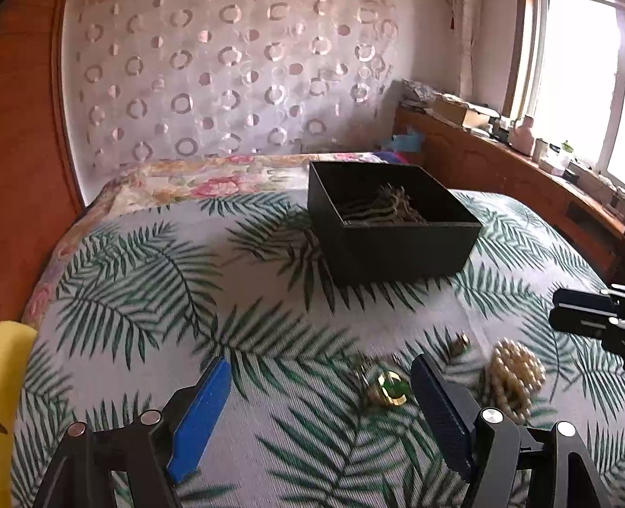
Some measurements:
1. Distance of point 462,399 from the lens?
3 in.
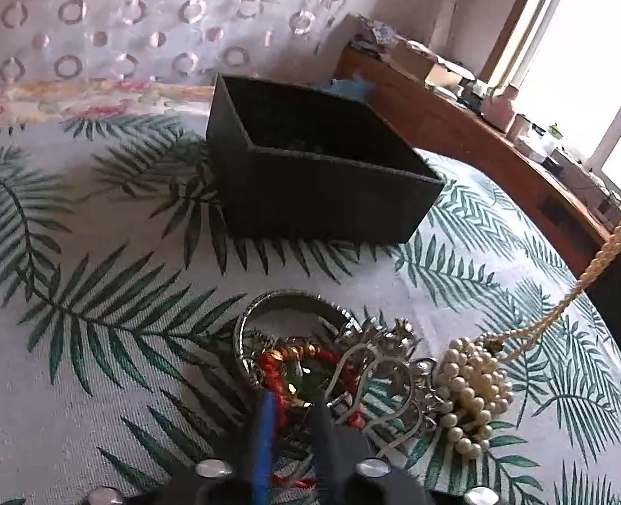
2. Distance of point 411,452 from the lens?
5 in.
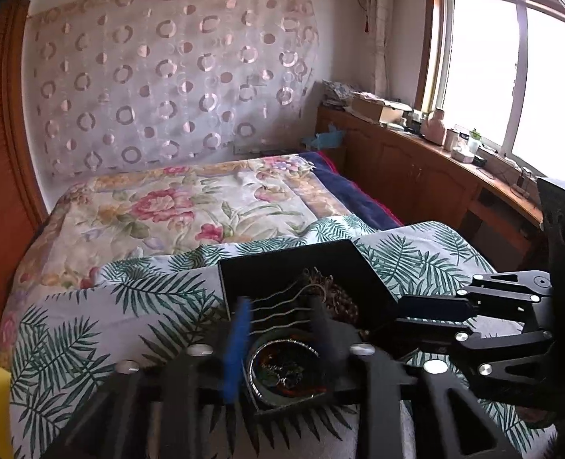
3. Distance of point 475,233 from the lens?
43 in.
